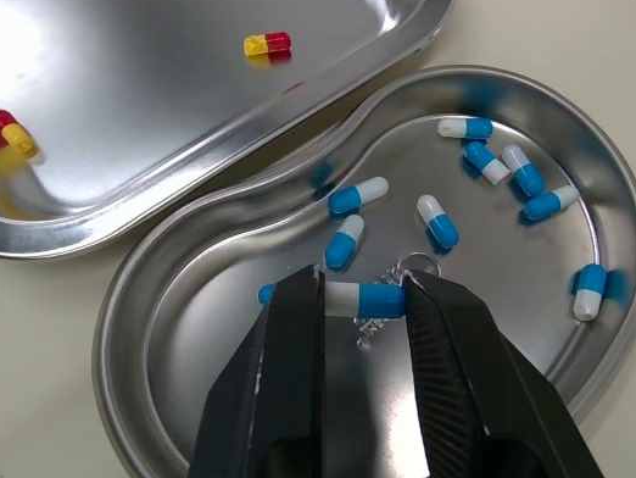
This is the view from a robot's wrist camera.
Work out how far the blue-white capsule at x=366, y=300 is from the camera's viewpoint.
102 millimeters.
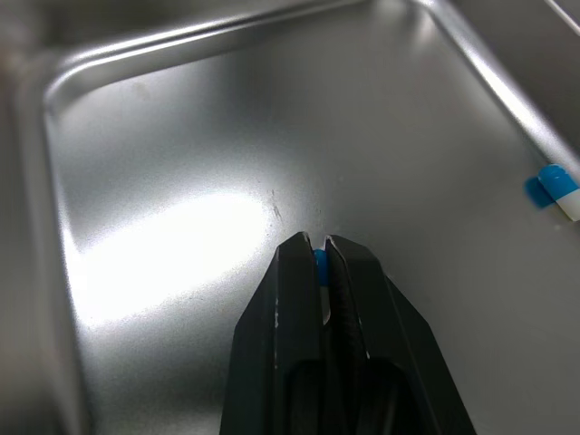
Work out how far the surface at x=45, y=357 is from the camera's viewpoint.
92 millimeters.
